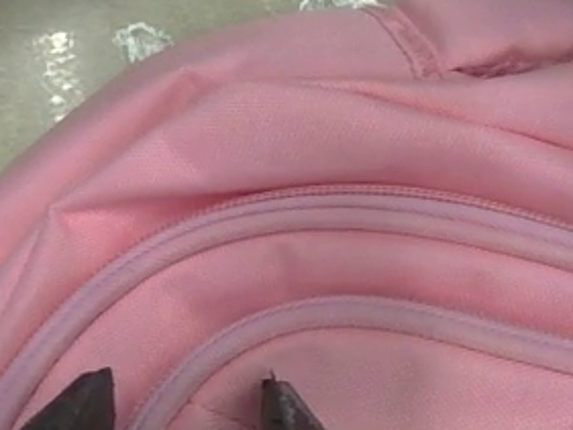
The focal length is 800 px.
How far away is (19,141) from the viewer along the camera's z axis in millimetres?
213

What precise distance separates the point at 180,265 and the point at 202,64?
0.151ft

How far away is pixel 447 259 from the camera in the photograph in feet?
0.519

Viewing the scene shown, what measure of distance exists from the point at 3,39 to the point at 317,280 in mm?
118

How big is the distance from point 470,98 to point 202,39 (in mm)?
59

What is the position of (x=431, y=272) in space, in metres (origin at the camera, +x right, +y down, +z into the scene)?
(0.028, 0.011, 0.158)

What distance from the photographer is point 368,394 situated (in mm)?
150

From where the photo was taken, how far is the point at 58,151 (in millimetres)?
165

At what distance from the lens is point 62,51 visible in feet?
0.711

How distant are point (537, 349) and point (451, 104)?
51 mm

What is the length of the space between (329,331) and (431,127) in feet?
0.147

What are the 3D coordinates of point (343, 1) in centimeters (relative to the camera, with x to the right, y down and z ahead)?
(1.6, -6.0, 22.9)

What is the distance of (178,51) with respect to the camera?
0.578 ft

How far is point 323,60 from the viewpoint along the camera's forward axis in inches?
6.83

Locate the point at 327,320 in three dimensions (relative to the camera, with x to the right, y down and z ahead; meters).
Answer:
(0.008, 0.020, 0.152)

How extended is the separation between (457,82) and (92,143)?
0.251 ft

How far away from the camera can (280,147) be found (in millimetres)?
156

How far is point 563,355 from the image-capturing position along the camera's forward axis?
155 millimetres

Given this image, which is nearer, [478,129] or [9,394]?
[9,394]
